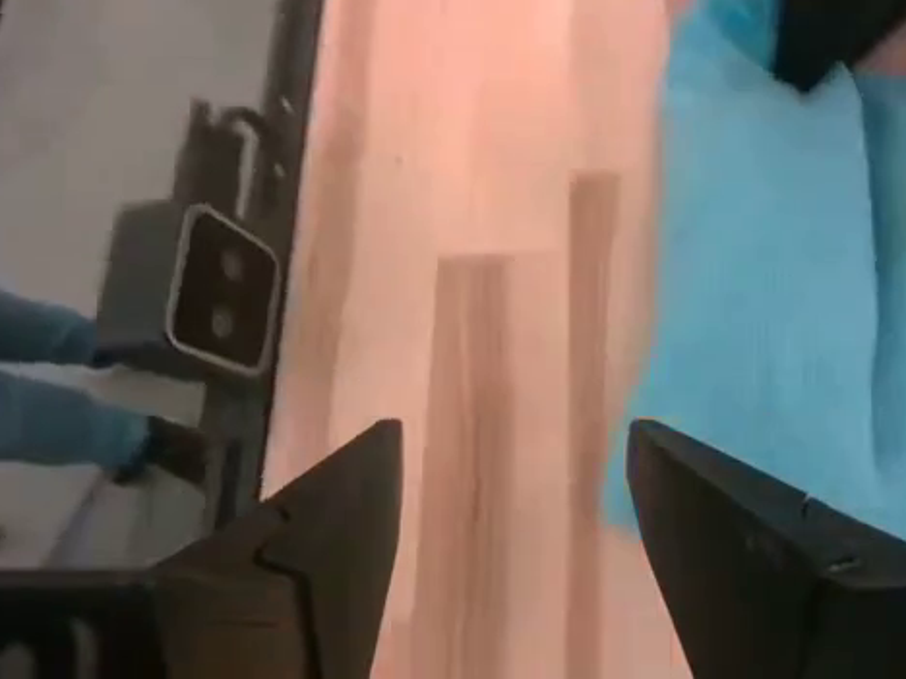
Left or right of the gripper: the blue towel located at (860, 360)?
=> For the blue towel located at (860, 360), it's right.
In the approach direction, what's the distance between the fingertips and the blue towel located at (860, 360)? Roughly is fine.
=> 59 mm or so.
